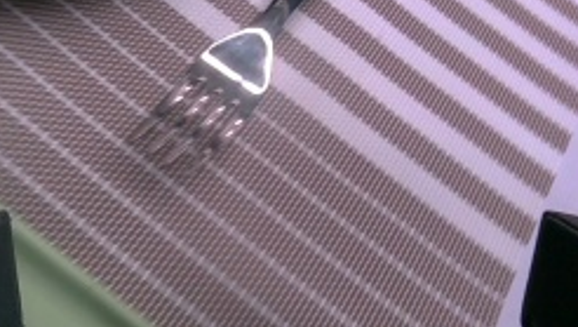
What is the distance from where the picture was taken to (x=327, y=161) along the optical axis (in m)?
0.167

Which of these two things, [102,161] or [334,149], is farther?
[334,149]

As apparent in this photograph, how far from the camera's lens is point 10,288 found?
7.9 centimetres

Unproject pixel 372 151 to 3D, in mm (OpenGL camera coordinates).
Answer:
(27, 4, -175)

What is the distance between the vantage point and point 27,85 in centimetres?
14.0

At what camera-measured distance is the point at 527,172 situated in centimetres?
19.6

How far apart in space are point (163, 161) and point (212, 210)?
20mm

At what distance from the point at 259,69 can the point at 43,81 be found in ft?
0.221

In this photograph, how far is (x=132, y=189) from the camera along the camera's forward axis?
0.458 ft

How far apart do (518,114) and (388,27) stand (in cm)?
5.9

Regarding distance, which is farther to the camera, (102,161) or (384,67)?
(384,67)

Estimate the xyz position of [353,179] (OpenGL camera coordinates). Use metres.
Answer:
(0.020, -0.005, -0.168)

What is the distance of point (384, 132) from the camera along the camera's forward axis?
0.589 feet

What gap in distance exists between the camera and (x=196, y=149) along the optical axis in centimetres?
15.2

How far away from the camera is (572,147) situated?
0.687 feet

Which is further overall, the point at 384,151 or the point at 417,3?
the point at 417,3

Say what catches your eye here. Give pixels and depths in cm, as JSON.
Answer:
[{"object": "striped mat", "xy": [384, 208], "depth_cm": 16.7}, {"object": "fork", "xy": [231, 81], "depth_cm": 16.5}]

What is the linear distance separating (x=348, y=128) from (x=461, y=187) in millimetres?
44
